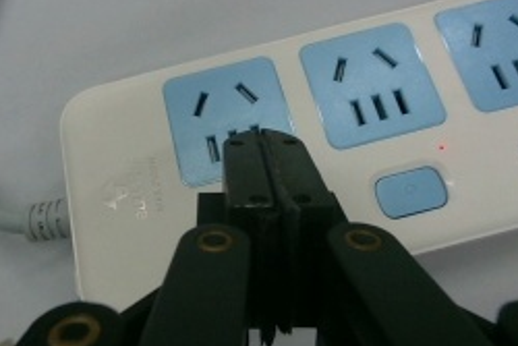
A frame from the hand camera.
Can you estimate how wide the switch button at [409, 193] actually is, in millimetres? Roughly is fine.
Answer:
11 mm
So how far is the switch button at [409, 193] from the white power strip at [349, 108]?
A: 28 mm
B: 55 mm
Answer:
A
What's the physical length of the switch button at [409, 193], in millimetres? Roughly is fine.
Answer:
18 mm
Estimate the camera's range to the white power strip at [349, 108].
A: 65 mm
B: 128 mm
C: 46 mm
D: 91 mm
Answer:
B
